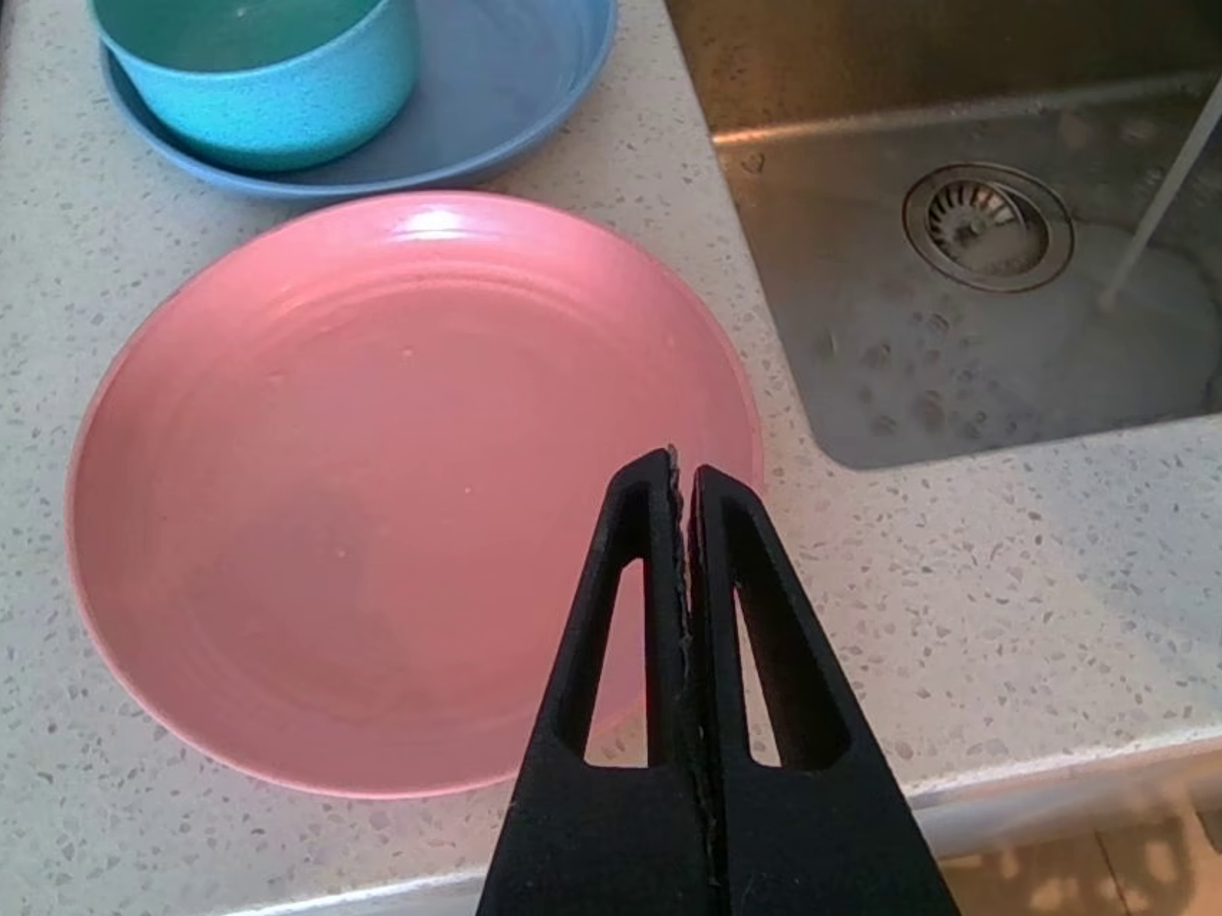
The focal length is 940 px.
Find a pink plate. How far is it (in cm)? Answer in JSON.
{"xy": [379, 404], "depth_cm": 31.2}
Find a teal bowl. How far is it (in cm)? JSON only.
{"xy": [270, 76], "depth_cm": 31.1}
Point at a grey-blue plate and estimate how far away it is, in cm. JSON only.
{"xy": [513, 52], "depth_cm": 39.3}
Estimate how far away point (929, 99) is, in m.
0.685
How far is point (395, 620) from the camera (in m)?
0.281
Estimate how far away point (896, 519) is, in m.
0.301
